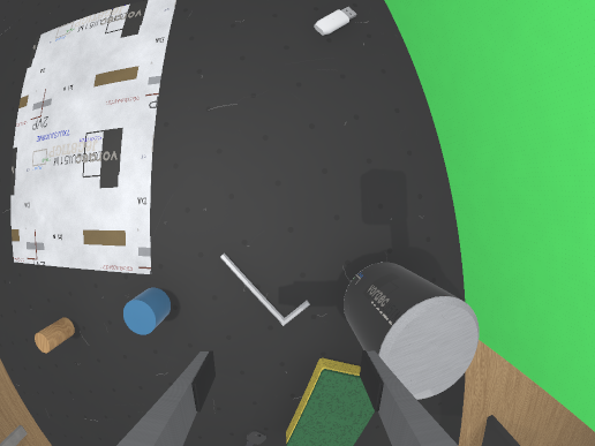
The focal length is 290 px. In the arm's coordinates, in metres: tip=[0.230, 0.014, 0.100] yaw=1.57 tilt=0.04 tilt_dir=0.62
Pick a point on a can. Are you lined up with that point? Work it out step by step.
Can: at (412, 326)
Spot straight below the gripper: (284, 292)
Offset right in the picture ≈ 0.071 m
Offset up in the picture ≈ 0.012 m (measured in the arm's xy plane; from this camera angle, the point appears below the landing spot)
Picture right, in the arm's axes = (cos(yaw), sin(yaw)) = (cos(1.57), sin(1.57)) = (0.001, 1.000)
Picture up, in the arm's axes = (-sin(yaw), cos(yaw)) = (-1.000, 0.001)
Move = offset right * picture right + offset up * picture up = 0.071 * (0.001, 1.000) + 0.012 * (-1.000, 0.001) = (-0.012, 0.071) m
Goal = tip + move = (0.230, 0.014) + (-0.012, 0.071) = (0.218, 0.085) m
Distance to move = sqrt((-0.012)^2 + 0.071^2) = 0.072 m
Lined up (within 0.02 m)? 0.072 >= 0.02, so no
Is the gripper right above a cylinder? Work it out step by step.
Cylinder: at (147, 310)
Spot straight below the gripper: (284, 292)
Offset right in the picture ≈ -0.115 m
Offset up in the picture ≈ -0.005 m
Picture right, in the arm's axes = (cos(yaw), sin(yaw)) = (cos(1.57), sin(1.57)) = (0.001, 1.000)
Picture up, in the arm's axes = (-sin(yaw), cos(yaw)) = (-1.000, 0.001)
Move = offset right * picture right + offset up * picture up = -0.115 * (0.001, 1.000) + (-0.005) * (-1.000, 0.001) = (0.005, -0.115) m
Goal = tip + move = (0.230, 0.014) + (0.005, -0.115) = (0.235, -0.101) m
Distance to move = sqrt(0.005^2 + (-0.115)^2) = 0.115 m
Lined up (within 0.02 m)? 0.115 >= 0.02, so no
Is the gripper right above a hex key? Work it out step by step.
Hex key: at (261, 296)
Spot straight below the gripper: (284, 292)
Offset right in the picture ≈ -0.020 m
Offset up in the picture ≈ -0.002 m
Picture right, in the arm's axes = (cos(yaw), sin(yaw)) = (cos(1.57), sin(1.57)) = (0.001, 1.000)
Picture up, in the arm's axes = (-sin(yaw), cos(yaw)) = (-1.000, 0.001)
Move = offset right * picture right + offset up * picture up = -0.020 * (0.001, 1.000) + (-0.002) * (-1.000, 0.001) = (0.002, -0.020) m
Goal = tip + move = (0.230, 0.014) + (0.002, -0.020) = (0.232, -0.006) m
Distance to move = sqrt(0.002^2 + (-0.020)^2) = 0.02010 m
Lined up (within 0.02 m)? 0.02010 >= 0.02, so no
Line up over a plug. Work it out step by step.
Plug: at (334, 21)
Spot straight below the gripper: (284, 292)
Offset right in the picture ≈ 0.050 m
Offset up in the picture ≈ 0.255 m
Picture right, in the arm's axes = (cos(yaw), sin(yaw)) = (cos(1.57), sin(1.57)) = (0.001, 1.000)
Picture up, in the arm's axes = (-sin(yaw), cos(yaw)) = (-1.000, 0.001)
Move = offset right * picture right + offset up * picture up = 0.050 * (0.001, 1.000) + 0.255 * (-1.000, 0.001) = (-0.255, 0.050) m
Goal = tip + move = (0.230, 0.014) + (-0.255, 0.050) = (-0.025, 0.064) m
Distance to move = sqrt((-0.255)^2 + 0.050^2) = 0.260 m
Lined up already (within 0.02 m)? 0.260 >= 0.02, so no
